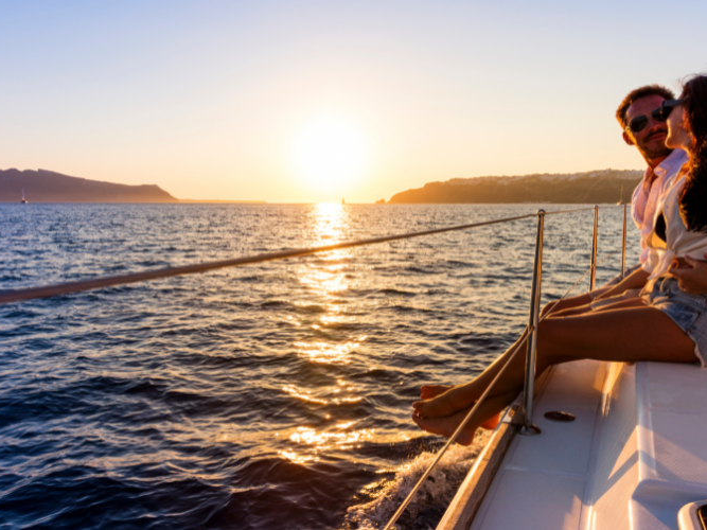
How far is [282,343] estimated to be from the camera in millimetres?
7363

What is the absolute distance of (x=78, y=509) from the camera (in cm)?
353

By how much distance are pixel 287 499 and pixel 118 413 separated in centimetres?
225

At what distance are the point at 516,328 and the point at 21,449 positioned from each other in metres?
6.26

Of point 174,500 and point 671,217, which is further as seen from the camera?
point 174,500

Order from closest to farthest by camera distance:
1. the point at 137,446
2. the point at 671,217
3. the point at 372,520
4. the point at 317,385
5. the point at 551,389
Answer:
1. the point at 671,217
2. the point at 551,389
3. the point at 372,520
4. the point at 137,446
5. the point at 317,385

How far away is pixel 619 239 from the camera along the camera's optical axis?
2293 centimetres

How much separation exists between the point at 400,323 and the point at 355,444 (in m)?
4.25

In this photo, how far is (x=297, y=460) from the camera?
4053 millimetres

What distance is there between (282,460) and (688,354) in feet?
9.85

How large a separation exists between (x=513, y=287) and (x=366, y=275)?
434cm

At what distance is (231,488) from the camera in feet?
12.2

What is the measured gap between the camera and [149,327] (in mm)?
8422

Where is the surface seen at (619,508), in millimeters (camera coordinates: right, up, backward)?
(570, -523, -1227)

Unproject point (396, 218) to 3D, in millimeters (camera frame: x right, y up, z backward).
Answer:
(4980, 5333, -64656)

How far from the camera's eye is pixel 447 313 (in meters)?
9.11

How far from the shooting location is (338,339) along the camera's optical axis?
7587 mm

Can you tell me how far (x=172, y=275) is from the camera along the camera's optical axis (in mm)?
867

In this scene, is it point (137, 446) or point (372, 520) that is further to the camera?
point (137, 446)

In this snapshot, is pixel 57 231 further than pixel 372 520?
Yes

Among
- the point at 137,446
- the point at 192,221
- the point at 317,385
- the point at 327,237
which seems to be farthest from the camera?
the point at 192,221

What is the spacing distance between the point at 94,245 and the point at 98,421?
22.7 meters

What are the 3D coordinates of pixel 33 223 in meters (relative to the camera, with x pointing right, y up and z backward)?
(-29.51, 3.86, -49.50)
